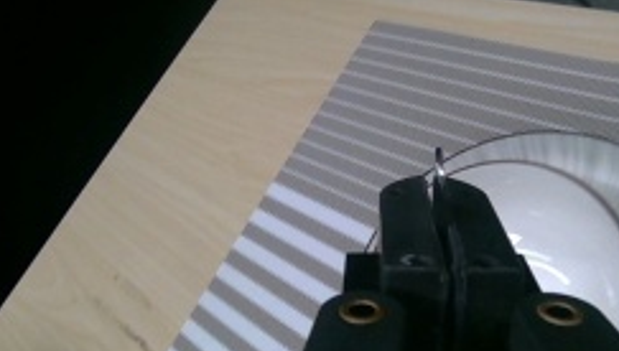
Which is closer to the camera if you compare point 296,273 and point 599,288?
Point 599,288.
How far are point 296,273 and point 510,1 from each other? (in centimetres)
23.7 cm.
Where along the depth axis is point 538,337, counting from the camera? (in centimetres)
6.3 cm.
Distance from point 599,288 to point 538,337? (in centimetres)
16.3 cm.
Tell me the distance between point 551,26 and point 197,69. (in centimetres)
32.5 cm.
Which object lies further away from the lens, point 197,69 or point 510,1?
Point 197,69.
